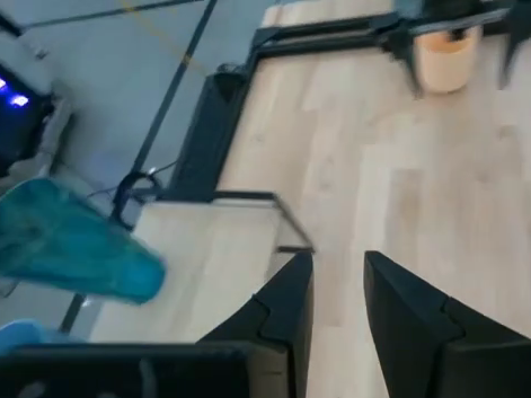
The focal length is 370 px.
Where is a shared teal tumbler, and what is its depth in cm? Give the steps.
Position in the image: (46, 241)
Edges: (61, 287), (80, 198)
Size in pixels = sqrt((80 - 61)^2 + (287 - 198)^2) = 91 px
True size: about 8.1 cm
Depth = focal length * true size / size in pixels = 370 * 8.1 / 91 = 32.9 cm
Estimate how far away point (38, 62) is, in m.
2.870
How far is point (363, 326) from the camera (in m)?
0.474
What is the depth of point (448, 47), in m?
0.538
